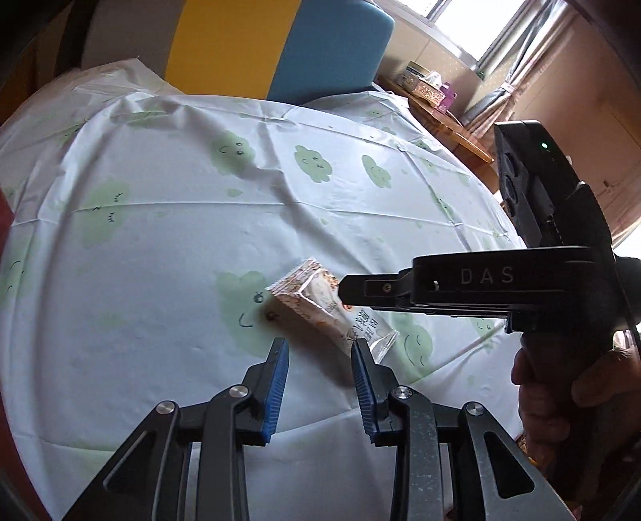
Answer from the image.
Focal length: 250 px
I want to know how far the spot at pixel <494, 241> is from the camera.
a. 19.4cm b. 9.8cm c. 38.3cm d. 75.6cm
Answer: c
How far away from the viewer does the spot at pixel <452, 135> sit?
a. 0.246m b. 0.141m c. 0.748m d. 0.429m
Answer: c
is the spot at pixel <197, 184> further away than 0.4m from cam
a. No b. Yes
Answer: a
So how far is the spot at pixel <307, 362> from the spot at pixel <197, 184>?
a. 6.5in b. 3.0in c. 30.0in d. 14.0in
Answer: a
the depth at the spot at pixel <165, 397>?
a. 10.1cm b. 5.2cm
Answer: a
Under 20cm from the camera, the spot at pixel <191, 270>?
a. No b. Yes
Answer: b
